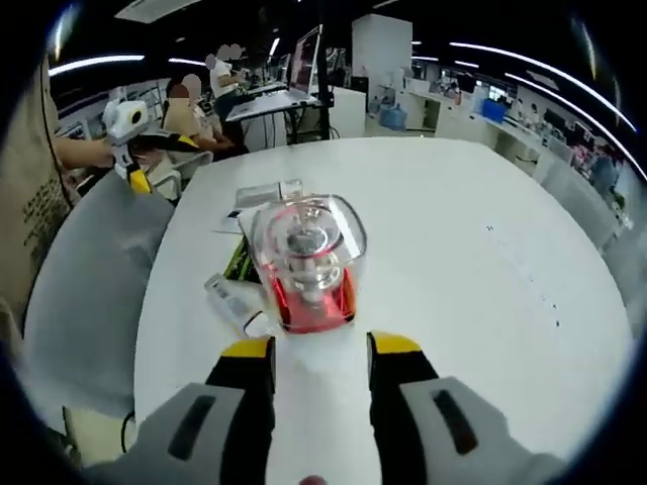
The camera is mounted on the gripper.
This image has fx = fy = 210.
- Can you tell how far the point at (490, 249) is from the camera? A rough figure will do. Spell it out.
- twenty-seven centimetres
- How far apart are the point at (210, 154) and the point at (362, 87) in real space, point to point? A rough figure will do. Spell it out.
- three hundred seventy-four centimetres
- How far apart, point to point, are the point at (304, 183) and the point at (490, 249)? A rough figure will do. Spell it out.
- thirty-seven centimetres
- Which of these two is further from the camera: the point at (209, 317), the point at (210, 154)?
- the point at (210, 154)
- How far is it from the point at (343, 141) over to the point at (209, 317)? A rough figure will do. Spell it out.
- fifty-eight centimetres
